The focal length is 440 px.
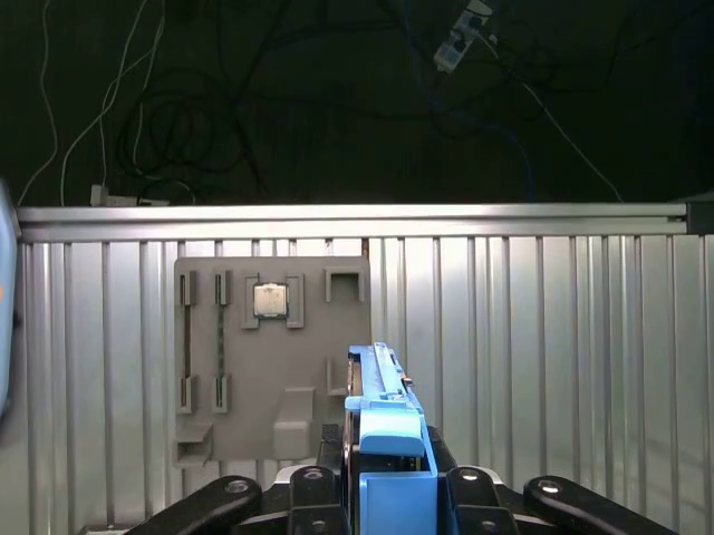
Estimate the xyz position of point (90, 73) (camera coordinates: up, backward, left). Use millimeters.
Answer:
(586, -1275, 778)

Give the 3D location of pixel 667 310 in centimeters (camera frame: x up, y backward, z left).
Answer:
(-4.3, -51.0, -36.3)

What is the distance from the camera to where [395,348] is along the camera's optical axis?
19.20 inches

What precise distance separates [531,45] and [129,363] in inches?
55.86

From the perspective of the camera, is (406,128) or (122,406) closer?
(122,406)

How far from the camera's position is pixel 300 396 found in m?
0.45

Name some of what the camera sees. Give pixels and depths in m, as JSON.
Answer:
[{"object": "grey fixture plate", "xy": [224, 380], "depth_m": 0.450}, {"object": "processor chip", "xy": [269, 299], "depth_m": 0.459}, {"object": "ribbed metal table", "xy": [558, 369], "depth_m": 0.500}]

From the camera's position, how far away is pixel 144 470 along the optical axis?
1.539 ft

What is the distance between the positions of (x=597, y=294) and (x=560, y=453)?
0.19 metres

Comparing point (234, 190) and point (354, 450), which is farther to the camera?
point (234, 190)

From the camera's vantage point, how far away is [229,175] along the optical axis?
4.247 feet

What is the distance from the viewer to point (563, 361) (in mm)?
500

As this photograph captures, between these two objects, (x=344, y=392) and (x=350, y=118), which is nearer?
(x=344, y=392)

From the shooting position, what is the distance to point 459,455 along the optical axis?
1.613 feet

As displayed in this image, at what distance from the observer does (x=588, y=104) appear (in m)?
1.36

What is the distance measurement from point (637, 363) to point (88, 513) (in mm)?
631

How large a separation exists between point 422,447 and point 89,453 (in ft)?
1.57

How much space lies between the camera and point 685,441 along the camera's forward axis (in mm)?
510
